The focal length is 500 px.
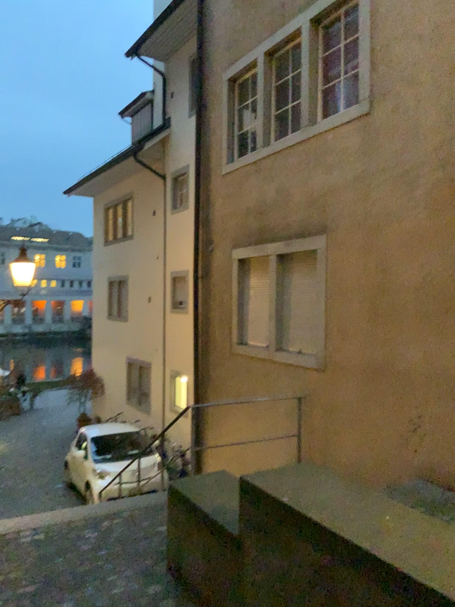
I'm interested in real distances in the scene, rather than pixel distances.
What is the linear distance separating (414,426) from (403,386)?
0.37m

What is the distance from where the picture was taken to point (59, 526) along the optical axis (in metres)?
4.38

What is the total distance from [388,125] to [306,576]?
4.07 meters

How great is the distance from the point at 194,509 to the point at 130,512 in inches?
61.8

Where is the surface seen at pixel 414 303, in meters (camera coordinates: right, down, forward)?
(1.72, 0.06, 4.60)

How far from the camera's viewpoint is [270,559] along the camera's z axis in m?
2.60

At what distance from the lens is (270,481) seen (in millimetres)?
2740

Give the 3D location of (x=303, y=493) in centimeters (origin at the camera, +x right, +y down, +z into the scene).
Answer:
(39, 99, 255)

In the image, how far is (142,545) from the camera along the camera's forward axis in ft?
13.2

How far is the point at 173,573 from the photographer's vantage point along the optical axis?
3.57 metres

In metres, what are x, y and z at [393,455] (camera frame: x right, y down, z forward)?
(1.59, 1.51, 4.81)

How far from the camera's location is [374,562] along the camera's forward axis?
6.59ft

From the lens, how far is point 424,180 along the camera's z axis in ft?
14.8

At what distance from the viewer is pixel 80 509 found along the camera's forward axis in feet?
15.7

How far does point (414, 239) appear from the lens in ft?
15.1
